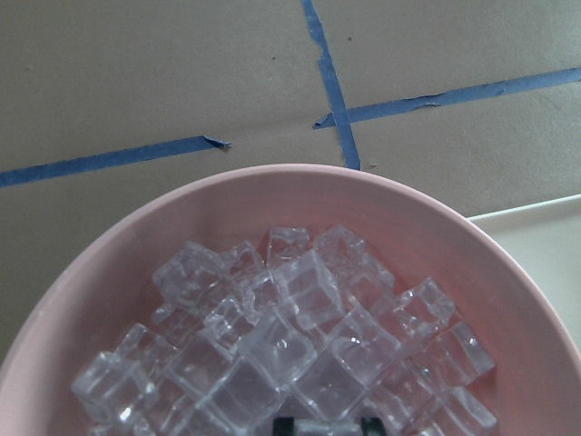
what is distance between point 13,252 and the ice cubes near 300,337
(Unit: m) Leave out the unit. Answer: 0.182
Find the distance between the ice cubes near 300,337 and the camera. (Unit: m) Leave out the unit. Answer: 0.176
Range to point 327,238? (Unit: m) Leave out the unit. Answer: 0.194
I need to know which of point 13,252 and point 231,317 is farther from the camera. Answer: point 13,252
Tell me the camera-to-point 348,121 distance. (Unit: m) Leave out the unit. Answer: 0.275
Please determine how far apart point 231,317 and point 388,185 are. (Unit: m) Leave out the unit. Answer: 0.088
